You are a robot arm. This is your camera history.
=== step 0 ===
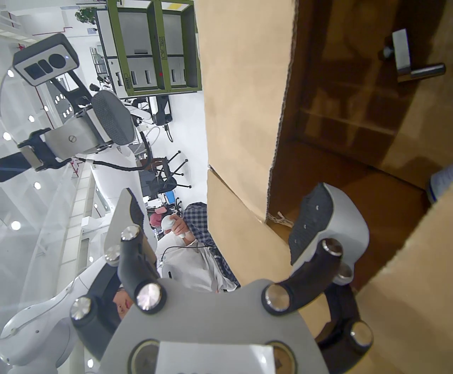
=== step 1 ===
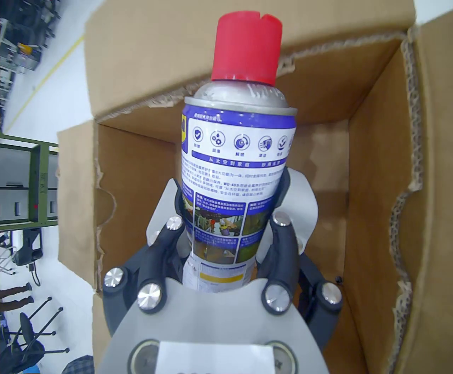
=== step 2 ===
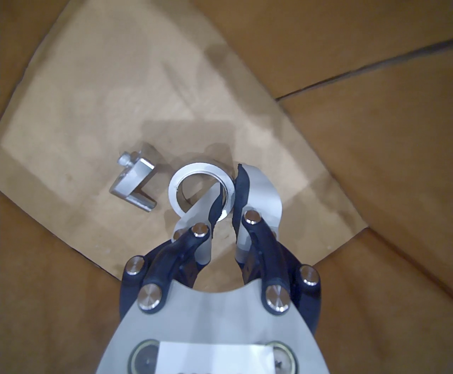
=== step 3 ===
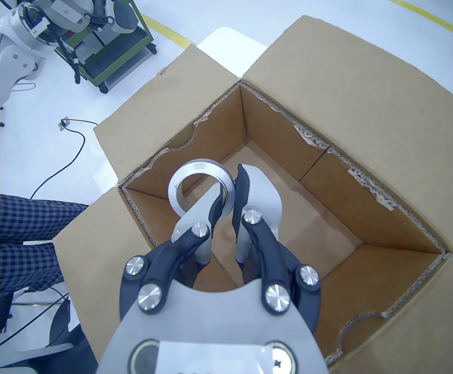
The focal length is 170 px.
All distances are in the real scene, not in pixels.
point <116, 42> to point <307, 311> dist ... 2.10 m
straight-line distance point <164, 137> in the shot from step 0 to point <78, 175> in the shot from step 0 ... 3.98 m
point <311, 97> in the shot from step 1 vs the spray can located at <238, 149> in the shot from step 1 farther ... Point <311, 97> in the shot from step 1
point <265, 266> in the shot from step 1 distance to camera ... 0.08 m
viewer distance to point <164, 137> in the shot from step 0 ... 3.83 m
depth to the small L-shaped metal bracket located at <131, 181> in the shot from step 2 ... 0.11 m
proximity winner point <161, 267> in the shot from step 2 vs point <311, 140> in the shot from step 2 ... Point <161, 267> in the shot from step 2
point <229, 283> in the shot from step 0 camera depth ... 0.92 m
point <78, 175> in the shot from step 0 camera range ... 5.55 m
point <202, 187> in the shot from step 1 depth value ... 0.09 m
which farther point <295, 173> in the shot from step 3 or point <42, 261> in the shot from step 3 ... Point <42, 261> in the shot from step 3
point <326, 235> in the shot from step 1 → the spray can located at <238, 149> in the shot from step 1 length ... 0.22 m
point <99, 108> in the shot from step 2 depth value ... 0.11 m
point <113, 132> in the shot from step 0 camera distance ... 0.18 m
